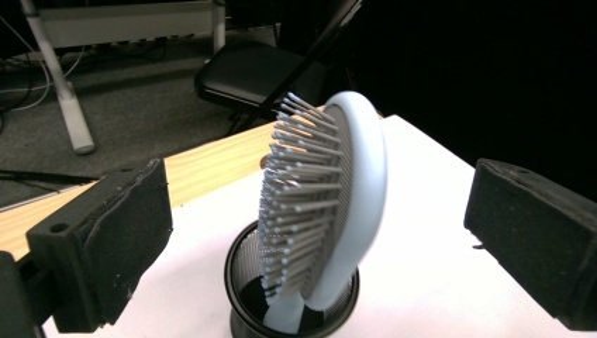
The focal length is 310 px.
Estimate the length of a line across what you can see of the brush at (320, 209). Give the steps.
True size: about 9.8 cm
Edges: (309, 306), (335, 95)
Apparent size = sqrt((335 - 309)^2 + (306 - 95)^2) = 213 px
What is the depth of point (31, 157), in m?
1.132
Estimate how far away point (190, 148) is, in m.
1.291
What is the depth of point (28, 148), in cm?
115.6
